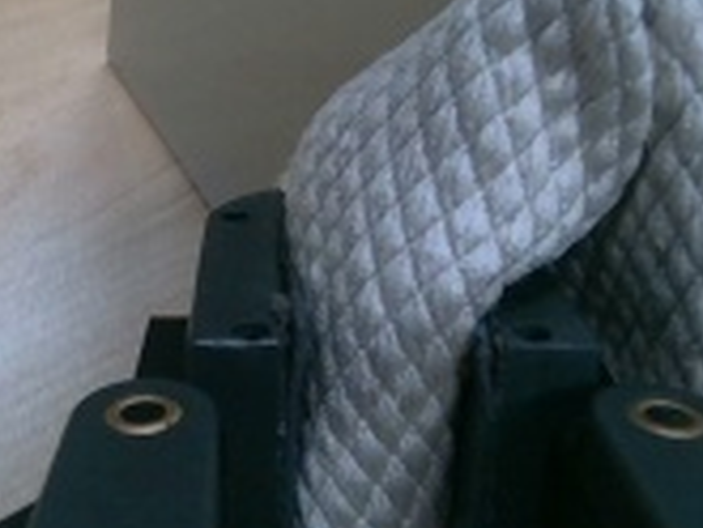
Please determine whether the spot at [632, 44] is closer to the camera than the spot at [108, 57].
yes
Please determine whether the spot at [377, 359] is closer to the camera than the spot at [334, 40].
yes
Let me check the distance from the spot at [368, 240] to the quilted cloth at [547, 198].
The distance from the spot at [368, 240] to the quilted cloth at [547, 198] is 0.016 m.
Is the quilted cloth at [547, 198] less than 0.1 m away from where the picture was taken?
yes
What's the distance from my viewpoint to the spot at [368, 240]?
Along the camera's viewing axis, the spot at [368, 240] is 0.085 m out.
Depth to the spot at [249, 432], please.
From the viewpoint of this photo, the spot at [249, 432] is 0.078 m away.
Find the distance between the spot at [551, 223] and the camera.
In camera coordinates, the spot at [551, 223] has a depth of 0.084 m.
